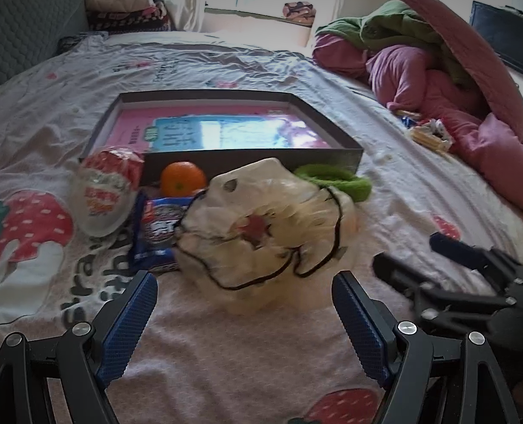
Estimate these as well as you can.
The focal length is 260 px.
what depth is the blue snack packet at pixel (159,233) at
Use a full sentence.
Seen from the camera, the blue snack packet at pixel (159,233) lies at a depth of 6.8 in.

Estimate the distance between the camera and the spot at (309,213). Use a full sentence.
The distance between the camera and the spot at (309,213) comes out to 5.3 in.

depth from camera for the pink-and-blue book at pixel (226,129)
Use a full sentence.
Looking through the camera, the pink-and-blue book at pixel (226,129) is about 13.5 in away.

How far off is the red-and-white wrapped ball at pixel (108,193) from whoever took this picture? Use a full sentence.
Judging by eye, the red-and-white wrapped ball at pixel (108,193) is 6.4 in from the camera.

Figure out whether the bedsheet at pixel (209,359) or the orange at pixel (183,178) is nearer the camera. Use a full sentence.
Between the orange at pixel (183,178) and the bedsheet at pixel (209,359), the one closer to the camera is the bedsheet.

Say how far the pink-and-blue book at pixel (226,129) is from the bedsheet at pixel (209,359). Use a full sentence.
The real-world distance between the pink-and-blue book at pixel (226,129) and the bedsheet at pixel (209,359) is approximately 11.4 in.

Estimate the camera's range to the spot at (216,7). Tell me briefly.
The camera depth at the spot at (216,7) is 88.4 in.

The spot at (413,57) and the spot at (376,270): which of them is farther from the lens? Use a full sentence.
Of the spot at (413,57) and the spot at (376,270), the camera is farther from the spot at (413,57).

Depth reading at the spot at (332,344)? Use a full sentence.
From the viewpoint of this photo, the spot at (332,344) is 5.9 in away.

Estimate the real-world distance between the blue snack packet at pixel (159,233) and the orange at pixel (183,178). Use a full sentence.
The blue snack packet at pixel (159,233) and the orange at pixel (183,178) are 2.2 in apart.

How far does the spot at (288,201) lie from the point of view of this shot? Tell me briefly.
The spot at (288,201) sits 5.4 in from the camera.

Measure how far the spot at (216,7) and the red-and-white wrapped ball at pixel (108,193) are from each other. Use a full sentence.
The vector from the spot at (216,7) to the red-and-white wrapped ball at pixel (108,193) has a length of 121.5 in.

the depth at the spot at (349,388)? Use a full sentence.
The spot at (349,388) lies at roughly 5.3 in from the camera.

